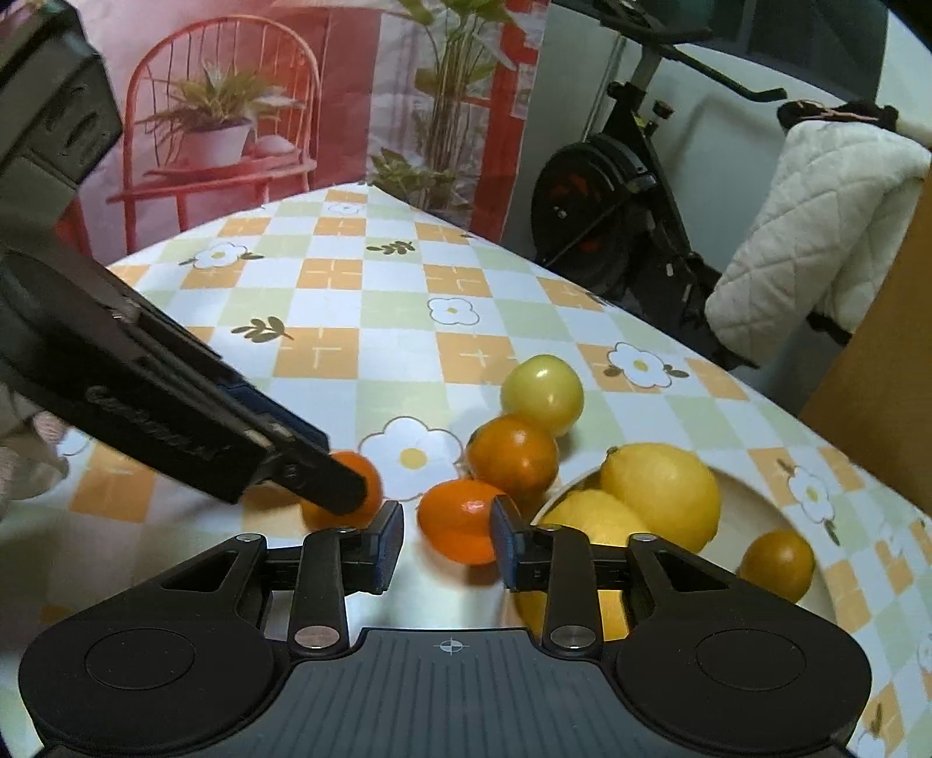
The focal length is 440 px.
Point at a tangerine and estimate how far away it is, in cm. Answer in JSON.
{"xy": [454, 509], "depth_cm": 16.5}
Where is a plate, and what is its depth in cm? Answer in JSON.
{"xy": [749, 514], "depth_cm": 19.9}
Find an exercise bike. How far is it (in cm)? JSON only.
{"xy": [606, 224], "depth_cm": 103.1}
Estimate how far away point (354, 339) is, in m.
0.290
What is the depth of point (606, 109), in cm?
115.0
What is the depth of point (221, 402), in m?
0.108
